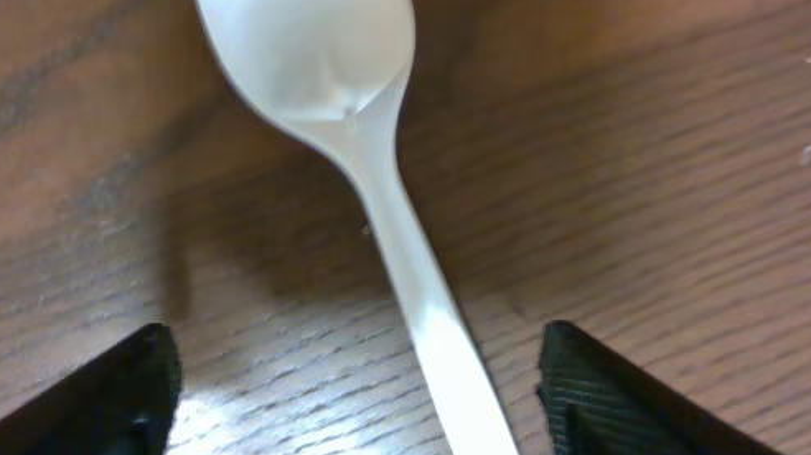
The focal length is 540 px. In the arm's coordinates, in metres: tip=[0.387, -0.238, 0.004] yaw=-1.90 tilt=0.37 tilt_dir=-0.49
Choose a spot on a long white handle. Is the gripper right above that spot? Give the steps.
Long white handle: pixel (455, 373)
Where the gripper would land: (344, 338)
Error right in the picture ≈ 0.023 m
Error up in the picture ≈ -0.007 m
Picture right, in the arm's axes = (cos(yaw), sin(yaw)) = (cos(-1.90), sin(-1.90)) = (-0.323, -0.946)
Picture up, in the arm's axes = (-sin(yaw), cos(yaw)) = (0.946, -0.323)
Move = error right × picture right + error up × picture up = 0.023 × (-0.323, -0.946) + (-0.007) × (0.946, -0.323) = (-0.014, -0.019) m
Target = tip + move = (0.387, -0.238) + (-0.014, -0.019) = (0.373, -0.257) m
Length of the move = √((-0.014)² + (-0.019)²) = 0.024 m
Lined up (within 0.02 m)? 0.024 ≥ 0.02, so no
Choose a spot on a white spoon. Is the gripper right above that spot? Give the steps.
White spoon: pixel (305, 4)
Where the gripper would land: (344, 338)
Error right in the picture ≈ -0.007 m
Error up in the picture ≈ 0.065 m
Picture right, in the arm's axes = (cos(yaw), sin(yaw)) = (cos(-1.90), sin(-1.90)) = (-0.323, -0.946)
Picture up, in the arm's axes = (-sin(yaw), cos(yaw)) = (0.946, -0.323)
Move = error right × picture right + error up × picture up = -0.007 × (-0.323, -0.946) + 0.065 × (0.946, -0.323) = (0.064, -0.014) m
Target = tip + move = (0.387, -0.238) + (0.064, -0.014) = (0.451, -0.252) m
Length of the move = √(0.064² + (-0.014)²) = 0.066 m
Lined up (within 0.02 m)? 0.066 ≥ 0.02, so no
